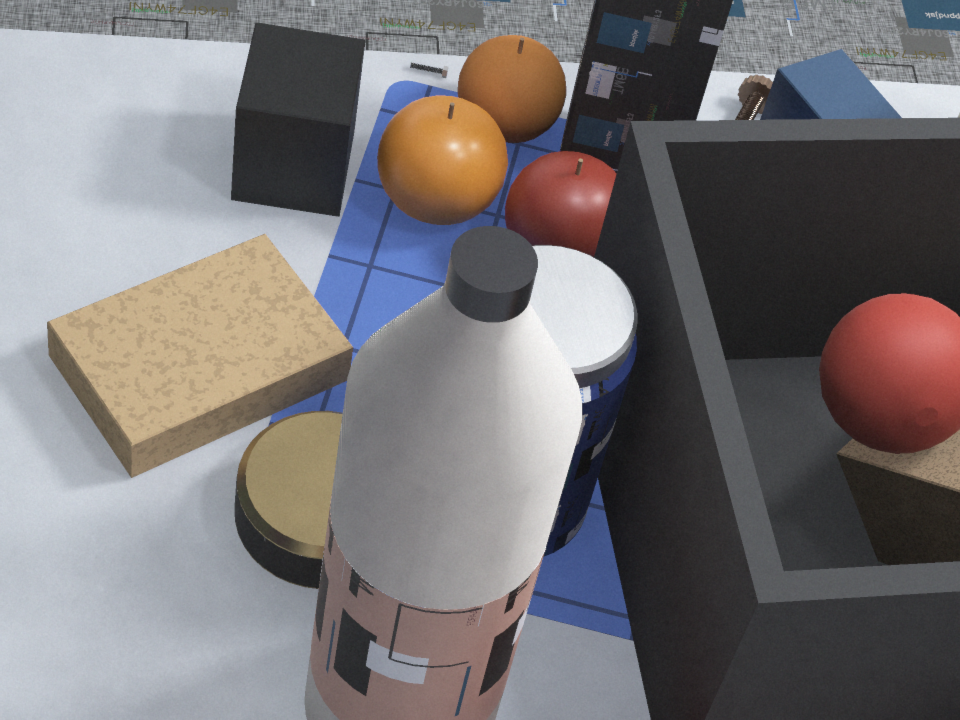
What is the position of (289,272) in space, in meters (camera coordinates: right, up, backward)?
(-0.098, 0.045, -1.040)

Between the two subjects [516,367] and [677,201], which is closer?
[516,367]

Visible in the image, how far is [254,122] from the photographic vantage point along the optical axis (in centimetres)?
105.5

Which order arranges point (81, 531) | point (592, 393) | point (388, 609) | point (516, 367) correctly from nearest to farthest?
point (516, 367), point (388, 609), point (592, 393), point (81, 531)

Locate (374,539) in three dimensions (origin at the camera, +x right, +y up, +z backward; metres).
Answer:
(-0.040, -0.067, -0.760)

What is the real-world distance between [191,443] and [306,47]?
0.23m

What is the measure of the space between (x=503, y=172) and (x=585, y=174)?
0.161 feet

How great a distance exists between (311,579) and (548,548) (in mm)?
116

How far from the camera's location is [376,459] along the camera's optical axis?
0.73 m

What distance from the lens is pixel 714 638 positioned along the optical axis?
84.0 cm

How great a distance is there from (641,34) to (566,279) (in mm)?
193

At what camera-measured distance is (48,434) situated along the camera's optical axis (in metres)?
0.99

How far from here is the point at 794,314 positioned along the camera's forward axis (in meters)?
1.05

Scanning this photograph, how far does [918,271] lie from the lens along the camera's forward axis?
1.04 metres

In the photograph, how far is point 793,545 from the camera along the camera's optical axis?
1.01 metres

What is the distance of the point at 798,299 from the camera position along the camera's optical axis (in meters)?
1.04

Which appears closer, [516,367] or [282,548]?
[516,367]
